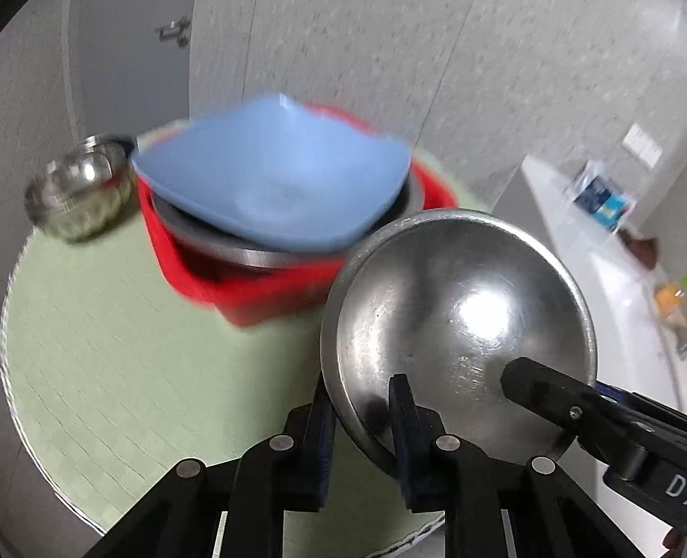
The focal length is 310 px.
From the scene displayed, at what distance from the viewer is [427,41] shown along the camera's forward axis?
60.2 cm

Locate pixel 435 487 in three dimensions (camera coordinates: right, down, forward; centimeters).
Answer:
(2.3, 5.1, 6.6)

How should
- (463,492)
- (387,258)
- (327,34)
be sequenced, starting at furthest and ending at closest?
(327,34)
(387,258)
(463,492)

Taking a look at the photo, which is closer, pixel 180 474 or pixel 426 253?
pixel 180 474

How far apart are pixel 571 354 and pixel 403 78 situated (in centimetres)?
78.2

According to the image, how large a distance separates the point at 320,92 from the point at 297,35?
17.8 cm

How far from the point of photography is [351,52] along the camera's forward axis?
0.66 metres

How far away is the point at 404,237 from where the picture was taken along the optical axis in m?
0.15

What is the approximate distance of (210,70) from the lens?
72.1 centimetres

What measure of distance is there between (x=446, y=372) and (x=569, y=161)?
0.92 m

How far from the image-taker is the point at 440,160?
84.9 centimetres

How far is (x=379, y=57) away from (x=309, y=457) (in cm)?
84.0

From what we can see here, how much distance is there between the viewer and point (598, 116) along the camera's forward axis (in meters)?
0.59

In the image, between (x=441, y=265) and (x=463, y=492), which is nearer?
(x=463, y=492)

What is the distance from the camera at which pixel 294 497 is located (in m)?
0.07

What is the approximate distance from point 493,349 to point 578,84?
0.85 metres

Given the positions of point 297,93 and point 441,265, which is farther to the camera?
point 297,93

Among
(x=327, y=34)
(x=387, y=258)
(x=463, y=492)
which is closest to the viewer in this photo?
(x=463, y=492)

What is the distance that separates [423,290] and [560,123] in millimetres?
851

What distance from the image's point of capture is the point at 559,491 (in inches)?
2.03

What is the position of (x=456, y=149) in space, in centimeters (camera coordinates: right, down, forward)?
(30.6, -36.6, 81.1)

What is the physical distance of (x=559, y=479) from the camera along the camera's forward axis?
55 mm

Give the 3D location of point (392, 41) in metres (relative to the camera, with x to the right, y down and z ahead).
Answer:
(0.106, -0.577, 0.621)
